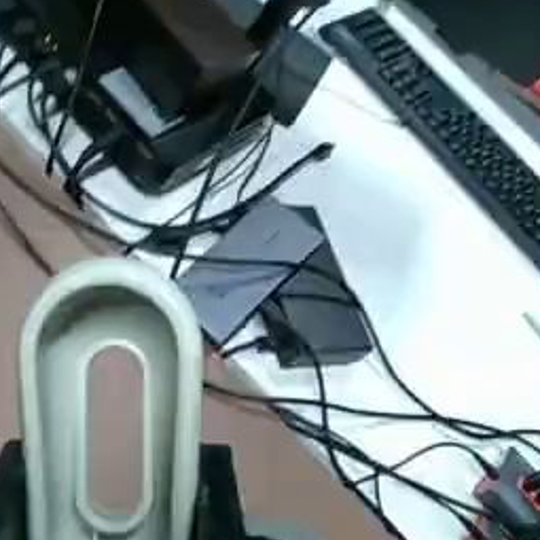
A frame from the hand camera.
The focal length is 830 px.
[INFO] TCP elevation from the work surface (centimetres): 36
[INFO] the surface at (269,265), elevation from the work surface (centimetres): 5
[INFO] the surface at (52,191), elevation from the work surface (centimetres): 0
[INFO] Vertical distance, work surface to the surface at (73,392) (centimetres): 38
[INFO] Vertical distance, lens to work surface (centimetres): 50
